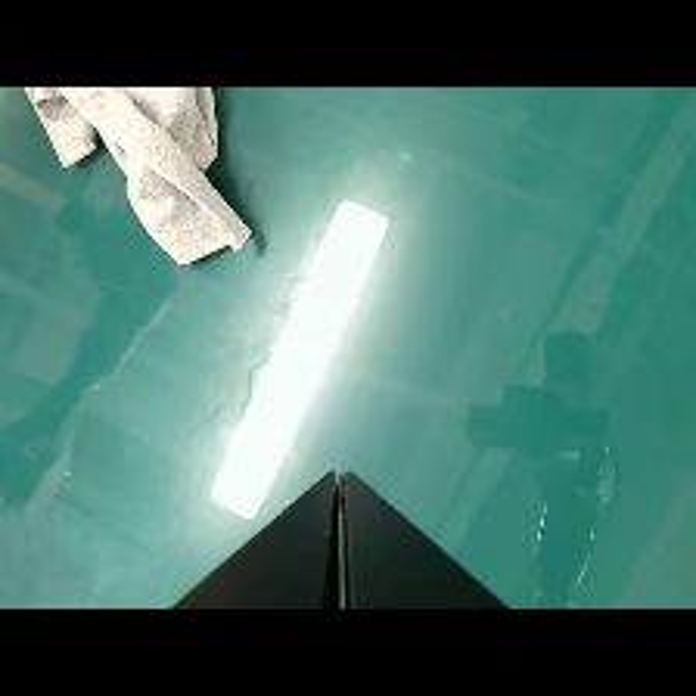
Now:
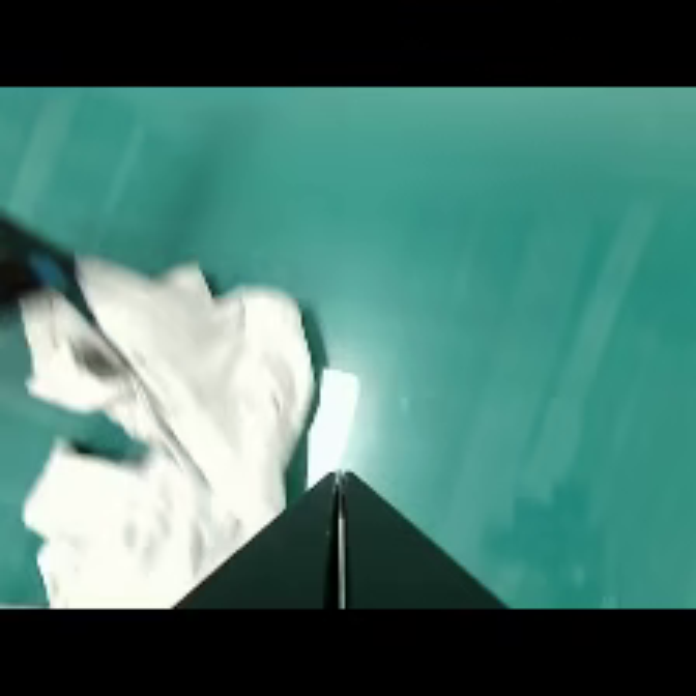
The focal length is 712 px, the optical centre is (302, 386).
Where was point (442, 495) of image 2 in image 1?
[525, 438]
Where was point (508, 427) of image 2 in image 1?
[622, 371]
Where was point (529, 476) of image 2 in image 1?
[637, 434]
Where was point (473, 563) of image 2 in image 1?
[549, 520]
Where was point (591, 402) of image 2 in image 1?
out of view
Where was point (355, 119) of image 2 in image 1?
out of view
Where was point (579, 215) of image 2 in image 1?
out of view
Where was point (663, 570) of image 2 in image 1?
out of view
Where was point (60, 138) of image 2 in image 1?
out of view
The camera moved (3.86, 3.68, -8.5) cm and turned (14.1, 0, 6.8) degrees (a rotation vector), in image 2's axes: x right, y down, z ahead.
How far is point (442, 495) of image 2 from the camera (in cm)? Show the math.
Same point in image 1: (525, 438)
Lens distortion: small
Without the rotation = (525, 438) rotated by (-14.1, 0, -6.8) degrees = (551, 592)
Disparity in x = 551 − 442 = 109 px
Pixels from centre = 551 − 302 = 249 px
Depth = (focal length × move right − pixels from centre × move ahead) / disparity = (712 × 3.86 − 249 × (-8.5)) / 109 = (2748.32 − (-2116.5)) / 109 = 4864.82 / 109 = 44.6 cm
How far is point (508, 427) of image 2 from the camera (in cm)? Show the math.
Same point in image 1: (622, 371)
Lens distortion: small
Without the rotation = (622, 371) rotated by (-14.1, 0, -6.8) degrees = (634, 509)
Disparity in x = 634 − 508 = 126 px
Pixels from centre = 634 − 302 = 332 px
Depth = (focal length × move right − pixels from centre × move ahead) / disparity = (712 × 3.86 − 332 × (-8.5)) / 126 = (2748.32 − (-2822)) / 126 = 5570.32 / 126 = 44.2 cm
